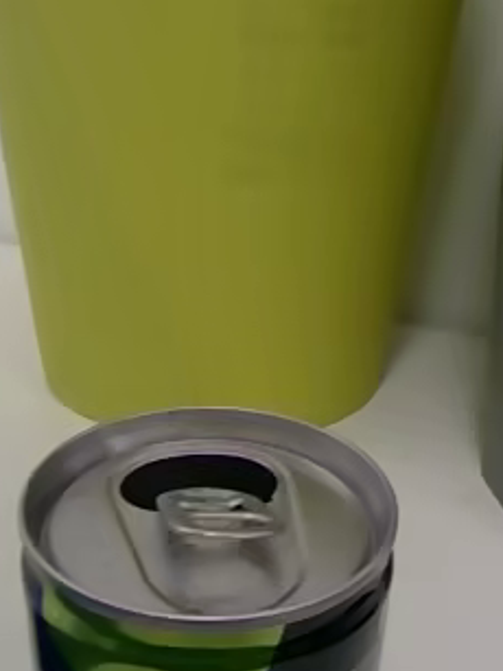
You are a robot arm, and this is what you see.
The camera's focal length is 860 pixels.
[request] Not the pixel distance, the real one: how far is the light green bin at [219, 38] from the spot at pixel [136, 228]?
[reply] roughly 7.1 cm
[request] distance from camera to the spot at pixel [55, 545]?
[reply] roughly 11.0 cm
